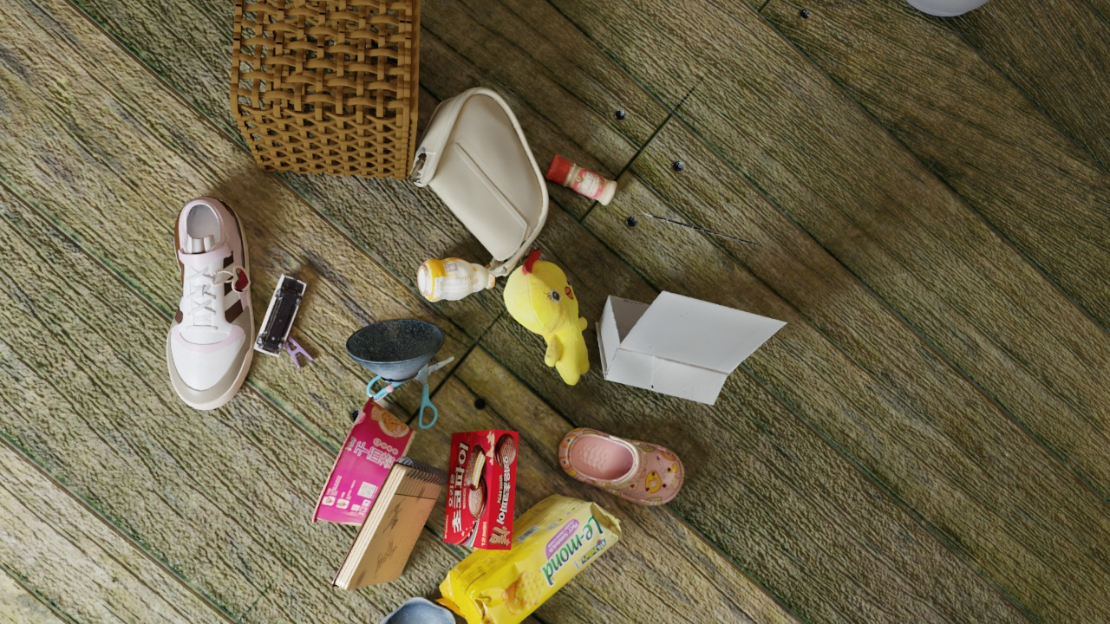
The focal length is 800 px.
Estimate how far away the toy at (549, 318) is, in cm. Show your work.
Edge pixels: (516, 268), (588, 369)
Actual size across the line of sight ≈ 18.3 cm
Apparent size = √((588 − 516)² + (369 − 268)²) = 124 px
Distance = focal length × actual size ÷ apparent size = 800 × 18.3 ÷ 124 = 118.1 cm
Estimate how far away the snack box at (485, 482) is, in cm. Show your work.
Edge pixels: (485, 430), (477, 548)
Actual size across the line of sight ≈ 16.3 cm
Apparent size = √((485 − 477)² + (548 − 430)²) = 118 px
Distance = focal length × actual size ÷ apparent size = 800 × 16.3 ÷ 118 = 110.5 cm
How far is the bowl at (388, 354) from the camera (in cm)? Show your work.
Edge pixels: (345, 343), (442, 343)
Actual size across the line of sight ≈ 13.7 cm
Apparent size = 442 − 345 = 97 px
Distance = focal length × actual size ÷ apparent size = 800 × 13.7 ÷ 97 = 113.0 cm
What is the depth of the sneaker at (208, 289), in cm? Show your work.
Edge pixels: (211, 196), (210, 409)
Actual size across the line of sight ≈ 28.5 cm
Apparent size = √((211 − 210)² + (409 − 196)²) = 213 px
Distance = focal length × actual size ÷ apparent size = 800 × 28.5 ÷ 213 = 107.0 cm
